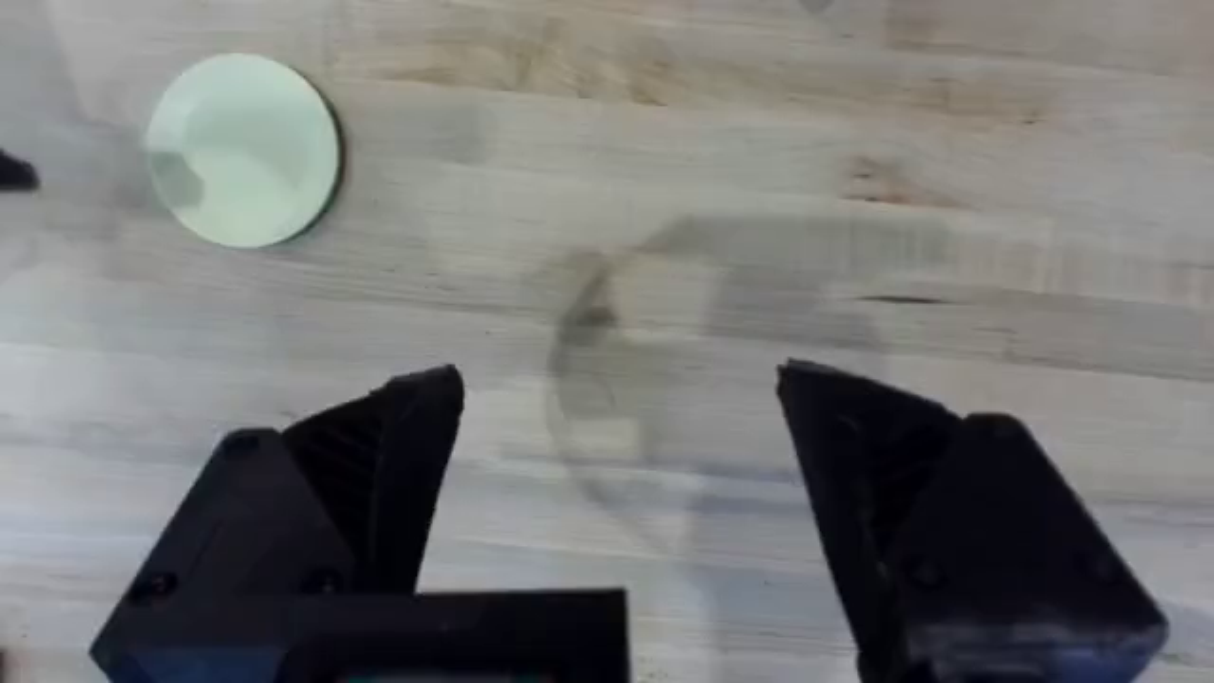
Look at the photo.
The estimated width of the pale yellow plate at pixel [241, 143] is 11.9 cm.
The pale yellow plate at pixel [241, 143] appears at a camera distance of 42.2 cm.
